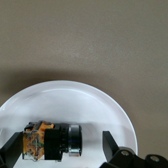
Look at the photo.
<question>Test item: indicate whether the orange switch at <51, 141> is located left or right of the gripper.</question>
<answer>left</answer>
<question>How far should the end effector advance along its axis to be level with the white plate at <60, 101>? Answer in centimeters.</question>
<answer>0.8</answer>
